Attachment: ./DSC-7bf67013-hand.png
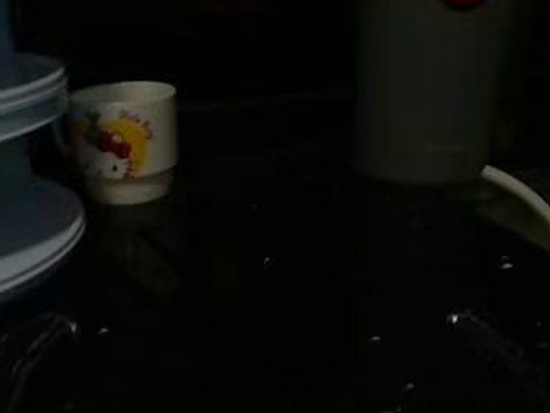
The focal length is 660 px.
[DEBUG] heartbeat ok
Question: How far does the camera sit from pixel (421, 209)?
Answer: around 48.4 cm

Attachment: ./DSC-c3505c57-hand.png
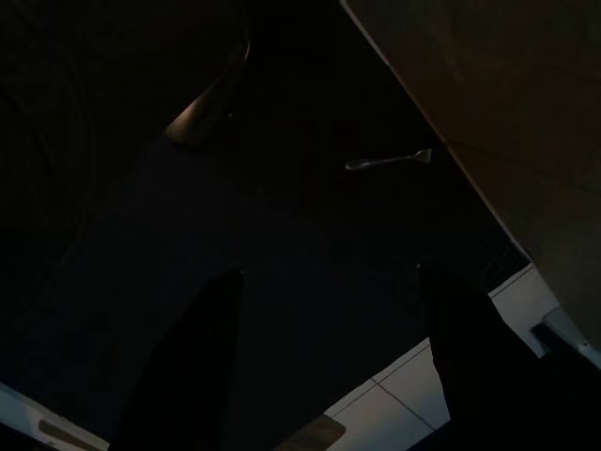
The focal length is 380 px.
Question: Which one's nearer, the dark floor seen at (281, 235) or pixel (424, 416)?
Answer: the dark floor seen at (281, 235)

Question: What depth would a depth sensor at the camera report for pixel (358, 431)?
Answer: around 81.3 cm

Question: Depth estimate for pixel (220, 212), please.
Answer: around 60.3 cm

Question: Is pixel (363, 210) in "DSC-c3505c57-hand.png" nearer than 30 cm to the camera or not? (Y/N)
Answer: N

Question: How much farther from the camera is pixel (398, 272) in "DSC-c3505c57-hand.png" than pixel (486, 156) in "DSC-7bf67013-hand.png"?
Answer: 10.8 cm

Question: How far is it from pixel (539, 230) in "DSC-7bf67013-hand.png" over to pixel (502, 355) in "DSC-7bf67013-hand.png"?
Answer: around 52.1 cm

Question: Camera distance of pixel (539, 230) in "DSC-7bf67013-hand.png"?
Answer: around 58.0 cm

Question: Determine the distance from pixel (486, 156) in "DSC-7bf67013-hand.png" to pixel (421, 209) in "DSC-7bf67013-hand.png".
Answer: around 10.2 cm

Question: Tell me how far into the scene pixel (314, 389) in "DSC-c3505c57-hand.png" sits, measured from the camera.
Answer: around 75.8 cm

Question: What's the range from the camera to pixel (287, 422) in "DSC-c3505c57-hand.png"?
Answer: around 78.9 cm

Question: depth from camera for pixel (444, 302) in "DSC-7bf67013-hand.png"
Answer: around 36.8 cm

